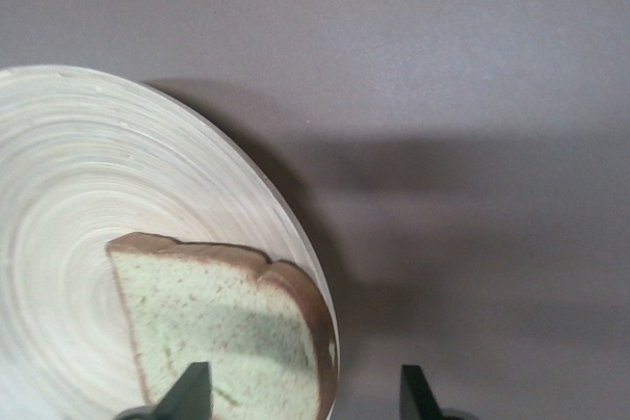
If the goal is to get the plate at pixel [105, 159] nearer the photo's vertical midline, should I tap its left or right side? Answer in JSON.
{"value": "left"}
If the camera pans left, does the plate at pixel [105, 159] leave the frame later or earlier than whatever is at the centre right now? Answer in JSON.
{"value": "later"}
